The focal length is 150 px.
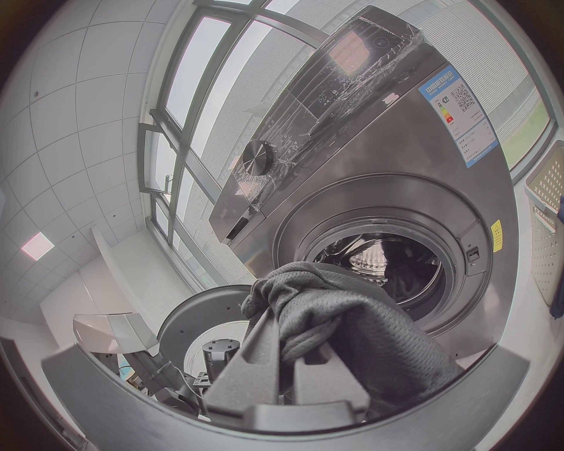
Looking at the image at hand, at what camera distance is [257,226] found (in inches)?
12.76

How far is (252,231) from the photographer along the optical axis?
0.340m

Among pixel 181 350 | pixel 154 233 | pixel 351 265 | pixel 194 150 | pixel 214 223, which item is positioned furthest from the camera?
pixel 154 233

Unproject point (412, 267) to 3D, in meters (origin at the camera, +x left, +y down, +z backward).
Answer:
(-0.402, 0.129, -0.375)

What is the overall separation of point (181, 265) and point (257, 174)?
388.1 cm

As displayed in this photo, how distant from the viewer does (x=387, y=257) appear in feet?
1.678

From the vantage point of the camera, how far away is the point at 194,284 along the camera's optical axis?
3.131 m

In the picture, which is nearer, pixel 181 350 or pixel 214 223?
pixel 181 350

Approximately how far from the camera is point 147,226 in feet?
10.171

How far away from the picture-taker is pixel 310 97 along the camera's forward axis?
15.8cm

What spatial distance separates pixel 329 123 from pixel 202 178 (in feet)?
5.042

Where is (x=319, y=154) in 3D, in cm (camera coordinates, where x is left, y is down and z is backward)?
(-5.0, -9.5, -19.1)

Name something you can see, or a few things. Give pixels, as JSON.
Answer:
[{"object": "garment", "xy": [358, 330]}]

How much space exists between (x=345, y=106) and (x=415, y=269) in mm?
479

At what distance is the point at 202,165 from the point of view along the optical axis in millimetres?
1446

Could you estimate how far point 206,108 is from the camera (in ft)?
3.696

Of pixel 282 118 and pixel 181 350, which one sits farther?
pixel 181 350

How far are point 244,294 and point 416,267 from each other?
19.74 inches
